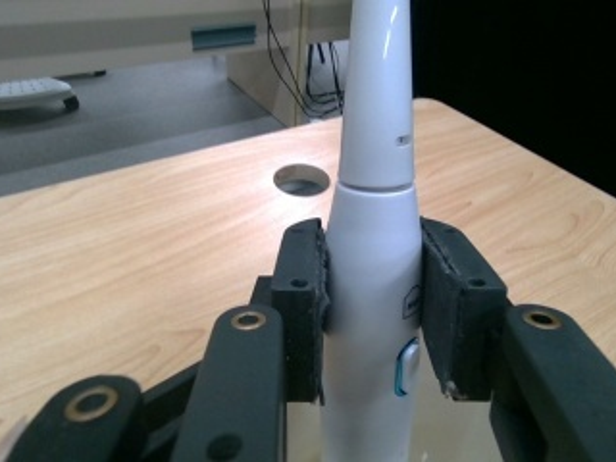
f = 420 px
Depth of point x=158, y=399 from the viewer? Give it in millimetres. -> 67
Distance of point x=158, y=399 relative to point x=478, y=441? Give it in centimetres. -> 19.2
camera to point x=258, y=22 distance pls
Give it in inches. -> 54.4
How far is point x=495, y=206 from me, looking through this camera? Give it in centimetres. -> 35.4
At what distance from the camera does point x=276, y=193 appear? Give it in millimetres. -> 348
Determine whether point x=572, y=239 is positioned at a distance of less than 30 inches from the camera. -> Yes
